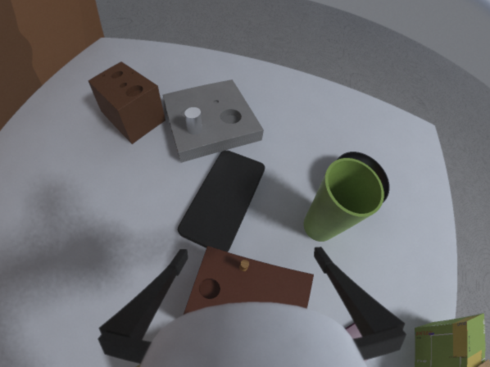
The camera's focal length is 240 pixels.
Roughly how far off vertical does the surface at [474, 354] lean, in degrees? 90°.
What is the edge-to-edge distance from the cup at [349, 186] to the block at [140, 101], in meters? 0.270m.
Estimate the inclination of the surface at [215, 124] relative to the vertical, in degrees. 90°.
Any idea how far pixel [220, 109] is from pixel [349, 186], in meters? 0.235m.
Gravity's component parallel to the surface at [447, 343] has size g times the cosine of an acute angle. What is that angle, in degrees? 0°.
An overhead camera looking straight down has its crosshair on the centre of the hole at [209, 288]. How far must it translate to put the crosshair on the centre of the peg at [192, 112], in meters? 0.231m.
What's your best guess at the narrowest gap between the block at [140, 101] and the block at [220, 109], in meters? 0.005m.
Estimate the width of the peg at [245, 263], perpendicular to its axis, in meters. 0.008m.
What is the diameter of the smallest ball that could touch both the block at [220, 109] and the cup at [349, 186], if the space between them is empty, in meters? 0.136m.
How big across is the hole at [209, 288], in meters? 0.021m.
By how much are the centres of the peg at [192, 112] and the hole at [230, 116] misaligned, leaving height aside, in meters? 0.062m.
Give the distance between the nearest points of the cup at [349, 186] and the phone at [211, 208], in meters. 0.075m.
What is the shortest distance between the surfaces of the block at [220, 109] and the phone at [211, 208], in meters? 0.004m.
